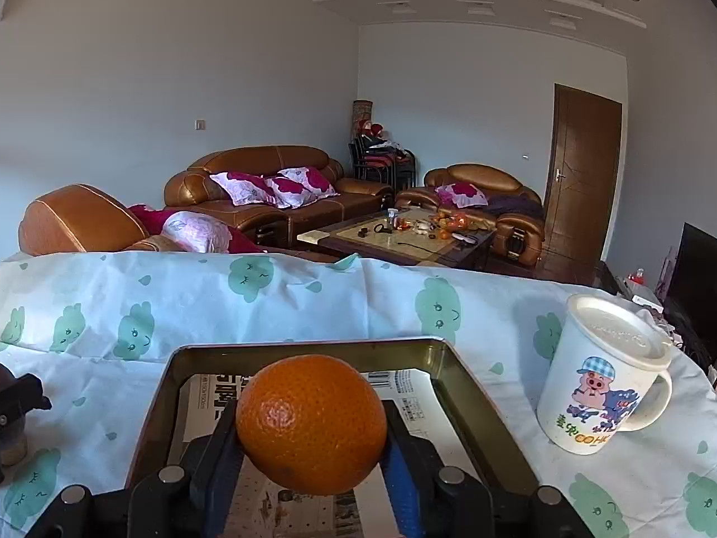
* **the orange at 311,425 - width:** 41 millimetres
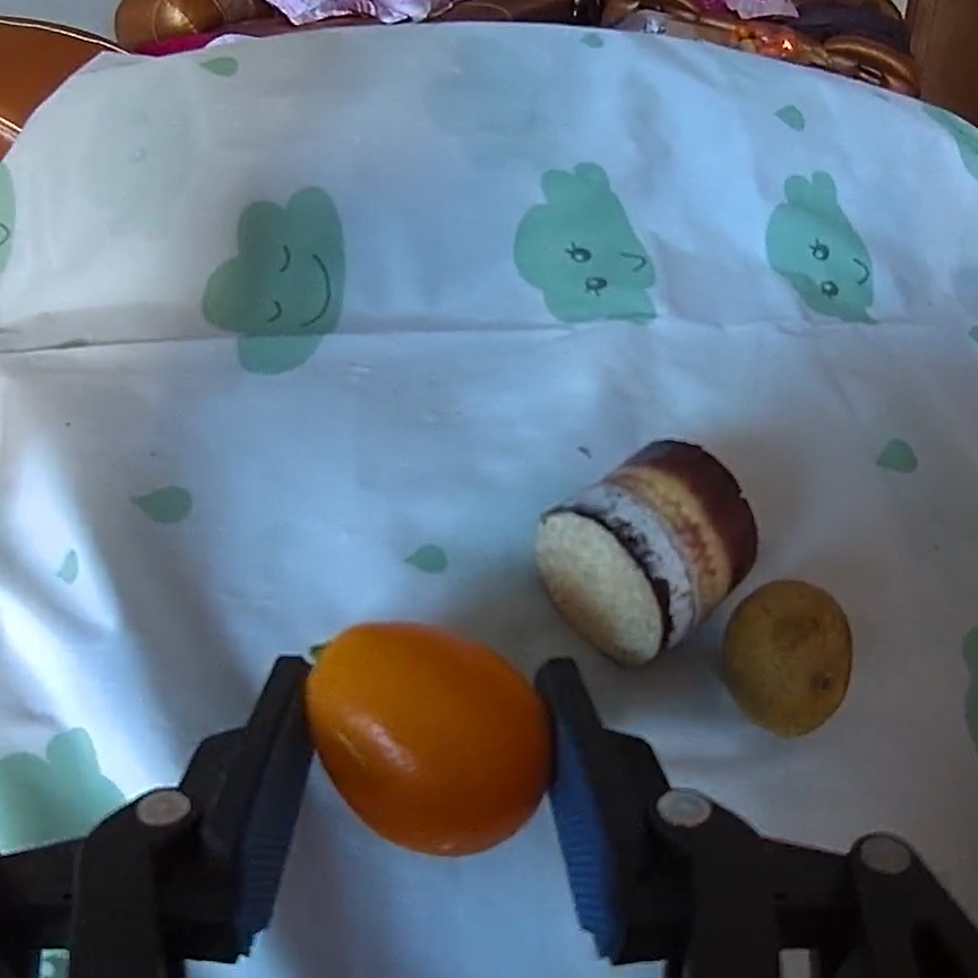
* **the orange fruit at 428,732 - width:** 35 millimetres
